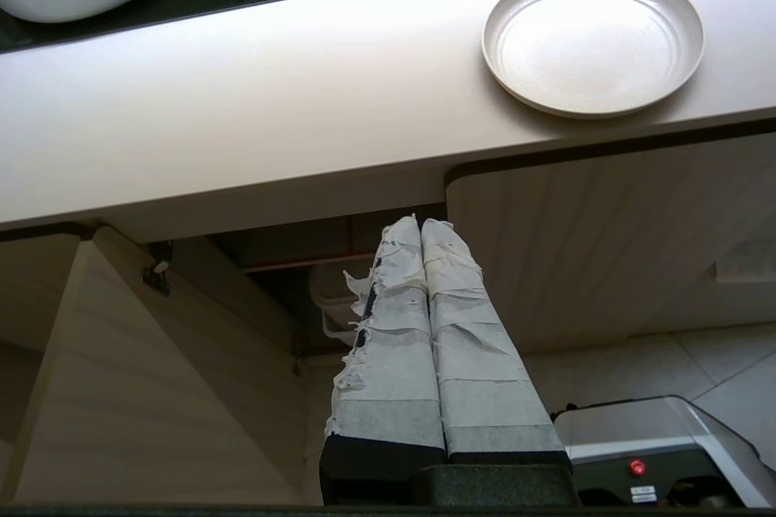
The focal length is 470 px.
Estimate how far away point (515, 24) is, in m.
0.500
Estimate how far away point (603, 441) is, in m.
0.921
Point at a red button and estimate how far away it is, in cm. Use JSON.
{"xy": [636, 465], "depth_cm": 90.0}
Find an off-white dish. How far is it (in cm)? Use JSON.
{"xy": [589, 58], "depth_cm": 46.5}
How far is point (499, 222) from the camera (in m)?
0.572
